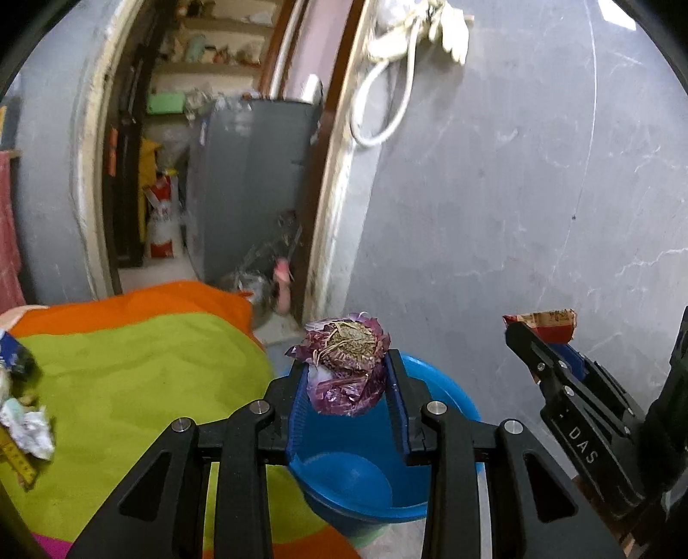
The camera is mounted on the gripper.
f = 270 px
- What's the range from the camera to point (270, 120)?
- Approximately 0.848m.
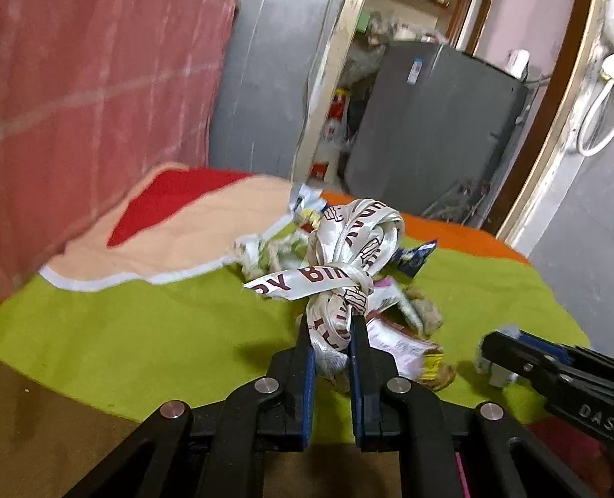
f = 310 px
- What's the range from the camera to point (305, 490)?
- Approximately 0.100m.
